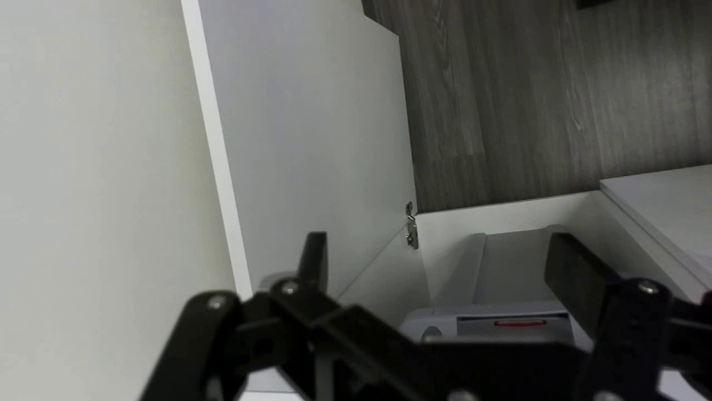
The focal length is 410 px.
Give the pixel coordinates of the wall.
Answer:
(111, 195)

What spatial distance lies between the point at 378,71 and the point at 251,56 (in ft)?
1.585

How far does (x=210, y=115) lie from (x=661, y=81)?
3.452ft

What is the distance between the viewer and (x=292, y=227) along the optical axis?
1.617ft

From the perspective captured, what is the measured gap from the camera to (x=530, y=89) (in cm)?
106.7

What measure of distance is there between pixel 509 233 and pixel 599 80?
438 mm

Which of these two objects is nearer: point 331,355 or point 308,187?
point 331,355

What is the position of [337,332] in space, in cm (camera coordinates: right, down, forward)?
(-0.4, 2.8, 8.9)

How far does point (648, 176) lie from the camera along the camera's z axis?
0.933m

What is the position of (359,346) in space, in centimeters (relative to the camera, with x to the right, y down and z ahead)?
(0.0, 3.0, 8.5)

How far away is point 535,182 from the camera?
1103 mm

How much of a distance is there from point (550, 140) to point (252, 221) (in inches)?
36.09

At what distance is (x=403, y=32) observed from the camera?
1.162 m

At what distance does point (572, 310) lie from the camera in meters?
0.140

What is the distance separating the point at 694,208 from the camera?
64.4cm

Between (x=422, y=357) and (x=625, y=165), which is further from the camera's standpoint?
(x=625, y=165)

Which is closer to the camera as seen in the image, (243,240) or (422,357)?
(422,357)

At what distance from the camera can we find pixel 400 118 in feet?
3.334
